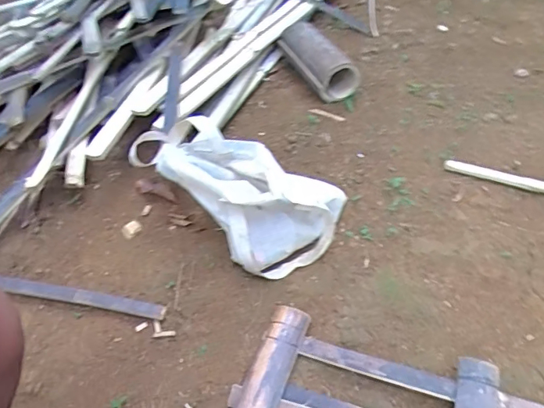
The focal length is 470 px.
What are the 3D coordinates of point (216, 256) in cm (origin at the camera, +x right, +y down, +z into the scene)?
(-10.0, 9.4, 84.0)

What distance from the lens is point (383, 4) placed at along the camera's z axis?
1550mm

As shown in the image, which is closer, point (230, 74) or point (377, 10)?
point (230, 74)

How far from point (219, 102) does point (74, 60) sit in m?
0.340

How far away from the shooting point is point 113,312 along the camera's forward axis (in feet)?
2.534

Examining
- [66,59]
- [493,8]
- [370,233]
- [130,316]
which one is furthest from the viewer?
[493,8]

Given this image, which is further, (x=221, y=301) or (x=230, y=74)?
(x=230, y=74)

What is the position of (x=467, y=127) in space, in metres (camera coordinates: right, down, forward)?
(0.428, -0.167, 1.032)

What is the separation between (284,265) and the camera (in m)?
0.805

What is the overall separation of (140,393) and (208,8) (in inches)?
37.04

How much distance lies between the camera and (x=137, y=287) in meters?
0.807

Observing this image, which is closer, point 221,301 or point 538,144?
point 221,301

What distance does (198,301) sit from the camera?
0.778 meters

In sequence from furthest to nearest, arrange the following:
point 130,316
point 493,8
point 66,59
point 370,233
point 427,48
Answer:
point 493,8 → point 427,48 → point 66,59 → point 370,233 → point 130,316

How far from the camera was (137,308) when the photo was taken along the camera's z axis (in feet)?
2.536

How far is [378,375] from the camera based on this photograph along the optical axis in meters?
0.659

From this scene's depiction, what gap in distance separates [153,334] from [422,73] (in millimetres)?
917

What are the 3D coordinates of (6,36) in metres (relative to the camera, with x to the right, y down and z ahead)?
(-0.657, -0.415, 1.165)

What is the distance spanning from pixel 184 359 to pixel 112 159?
1.646 ft

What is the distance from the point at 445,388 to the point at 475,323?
0.454ft

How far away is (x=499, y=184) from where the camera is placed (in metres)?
0.895

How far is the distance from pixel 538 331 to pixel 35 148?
3.277 feet

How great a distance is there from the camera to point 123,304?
2.555ft
